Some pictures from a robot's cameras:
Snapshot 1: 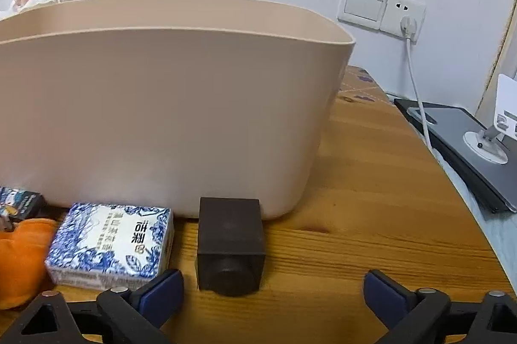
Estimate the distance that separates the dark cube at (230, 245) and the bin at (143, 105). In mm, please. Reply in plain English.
Straight-line distance, the dark cube at (230, 245) to the bin at (143, 105): 76 mm.
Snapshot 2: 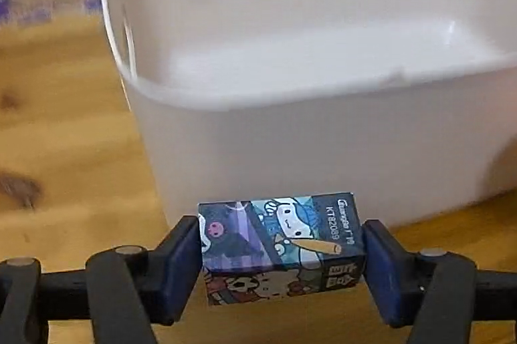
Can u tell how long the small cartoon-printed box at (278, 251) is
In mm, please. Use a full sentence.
Along its longest axis, the small cartoon-printed box at (278, 251) measures 45 mm.
